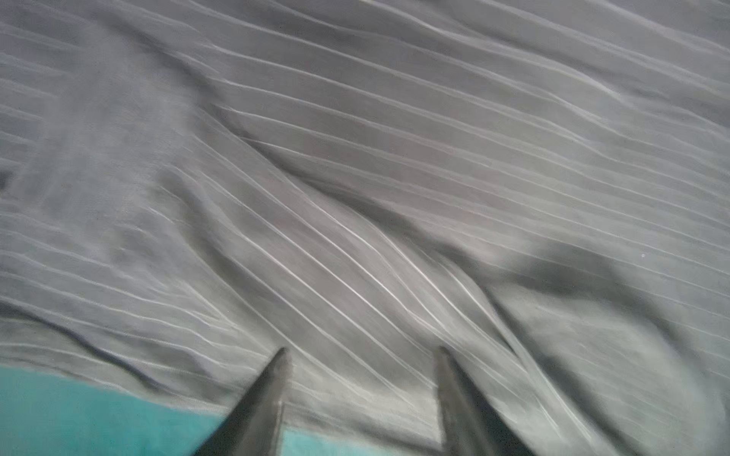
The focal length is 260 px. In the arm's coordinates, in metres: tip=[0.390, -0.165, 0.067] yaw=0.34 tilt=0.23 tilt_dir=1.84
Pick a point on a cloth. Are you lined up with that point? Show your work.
Cloth: pixel (358, 182)
Going straight down, the gripper lands at: (358, 291)
Error right in the image ≈ 0.001 m
Error up in the image ≈ 0.059 m
Image right, in the arm's axes = (cos(yaw), sin(yaw)) = (cos(0.34), sin(0.34)) = (0.943, 0.333)
Image up, in the arm's axes = (-sin(yaw), cos(yaw)) = (-0.333, 0.943)
Move = error right × image right + error up × image up = 0.001 × (0.943, 0.333) + 0.059 × (-0.333, 0.943) = (-0.019, 0.056) m
Goal = tip + move = (0.390, -0.165) + (-0.019, 0.056) = (0.371, -0.109) m
Length of the move = √((-0.019)² + 0.056²) = 0.059 m
Lined up (within 0.02 m)? 0.059 ≥ 0.02, so no
